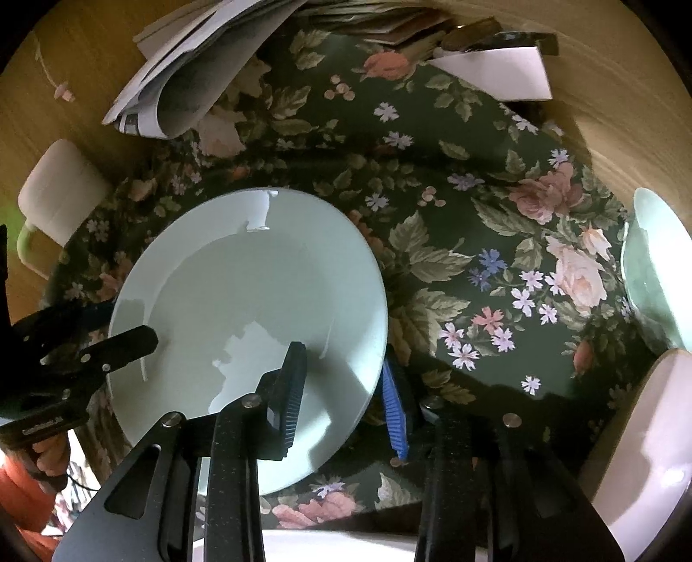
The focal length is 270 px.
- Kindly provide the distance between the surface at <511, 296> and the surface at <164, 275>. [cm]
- 21.9 cm
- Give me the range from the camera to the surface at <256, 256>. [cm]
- 15.3 cm
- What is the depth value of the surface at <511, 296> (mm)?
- 120 mm
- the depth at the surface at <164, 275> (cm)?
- 16.0 cm
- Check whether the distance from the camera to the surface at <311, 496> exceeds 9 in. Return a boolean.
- false
